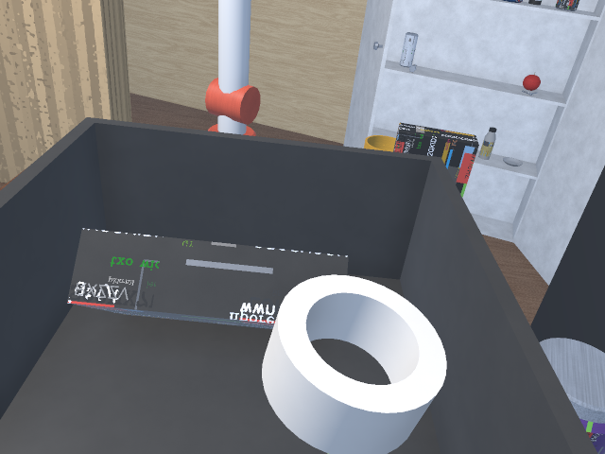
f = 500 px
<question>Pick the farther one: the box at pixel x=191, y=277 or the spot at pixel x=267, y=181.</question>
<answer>the spot at pixel x=267, y=181</answer>
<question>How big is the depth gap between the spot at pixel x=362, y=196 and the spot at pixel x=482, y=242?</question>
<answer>16.6 cm</answer>
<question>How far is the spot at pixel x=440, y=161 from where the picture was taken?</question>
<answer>56.2 cm</answer>
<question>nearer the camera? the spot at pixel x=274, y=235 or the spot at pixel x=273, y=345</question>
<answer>the spot at pixel x=273, y=345</answer>
